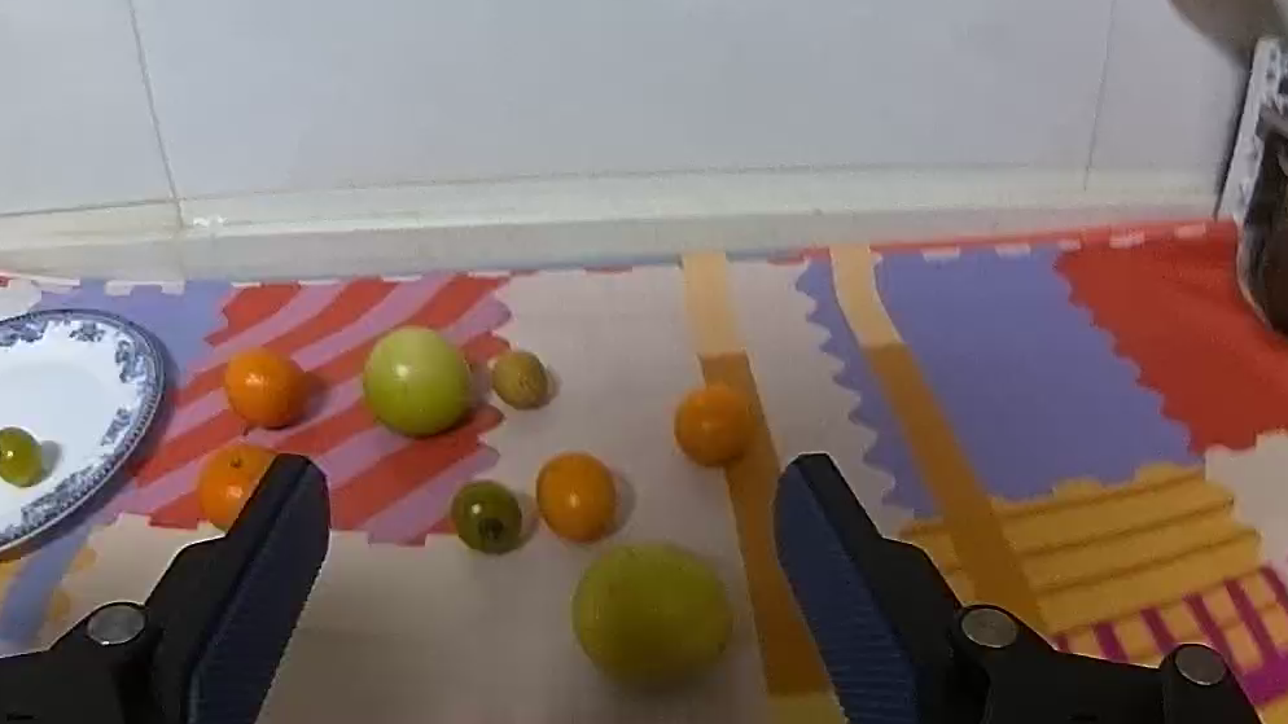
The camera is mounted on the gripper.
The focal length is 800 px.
Between the green apple-like fruit @ (x=412, y=377) and the orange @ (x=578, y=494), which is wider in real life? green apple-like fruit
Horizontally, relative to the plate @ (x=74, y=377), is the green apple-like fruit @ (x=412, y=377) left or right in the picture? right
Is the large yellow-green fruit @ (x=651, y=605) farther from the camera than the green apple-like fruit @ (x=412, y=377)? Answer farther if so, closer if not. closer
Toward which side of the frame must the plate @ (x=74, y=377) be moved to get to the large yellow-green fruit @ (x=651, y=605)? Say left or right. right
which way does the large yellow-green fruit @ (x=651, y=605) move in the image to get to the green apple-like fruit @ (x=412, y=377), up or down? up
